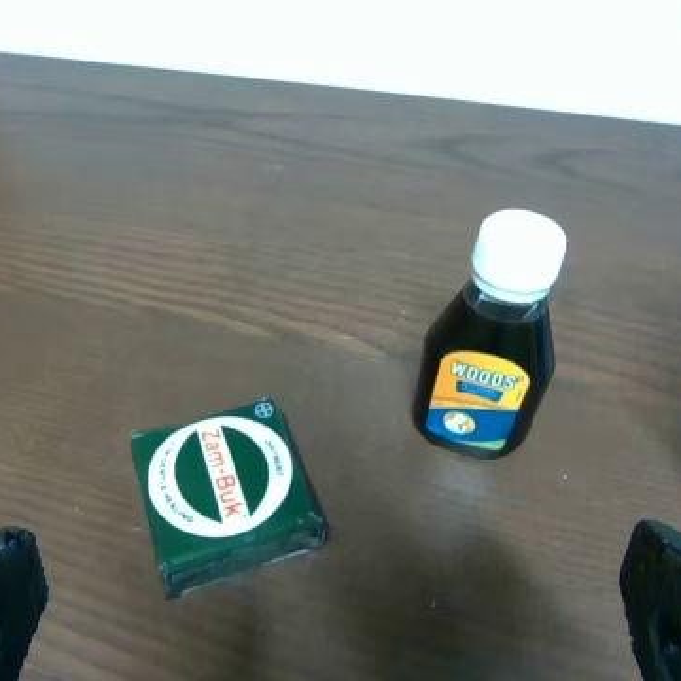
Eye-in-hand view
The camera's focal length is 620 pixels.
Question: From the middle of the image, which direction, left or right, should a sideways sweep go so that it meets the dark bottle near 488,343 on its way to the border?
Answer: right

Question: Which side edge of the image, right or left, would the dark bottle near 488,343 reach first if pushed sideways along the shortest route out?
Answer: right

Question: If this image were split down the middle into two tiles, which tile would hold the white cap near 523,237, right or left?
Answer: right

